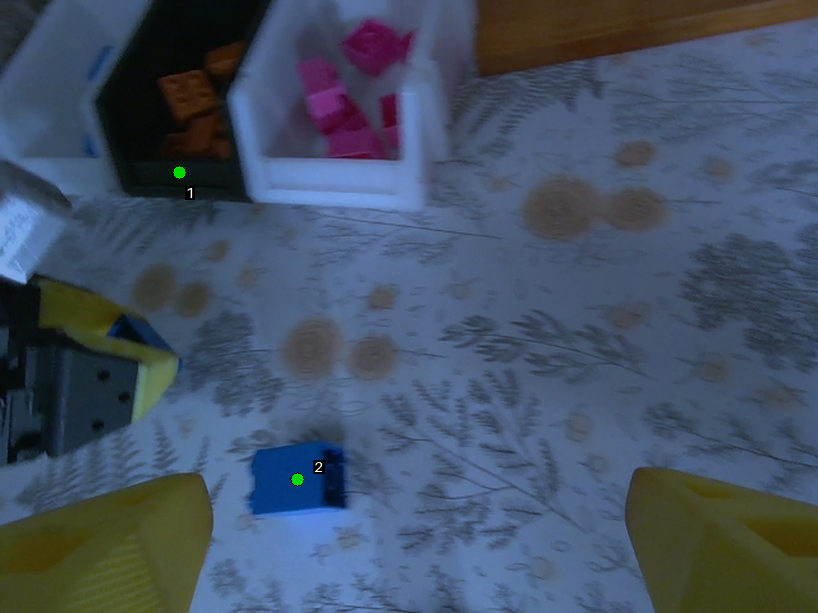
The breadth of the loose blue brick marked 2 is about 0.032 m.
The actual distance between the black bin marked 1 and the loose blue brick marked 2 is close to 0.234 m.
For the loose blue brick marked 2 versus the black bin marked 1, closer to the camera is the loose blue brick.
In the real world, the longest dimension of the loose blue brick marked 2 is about 0.048 m.
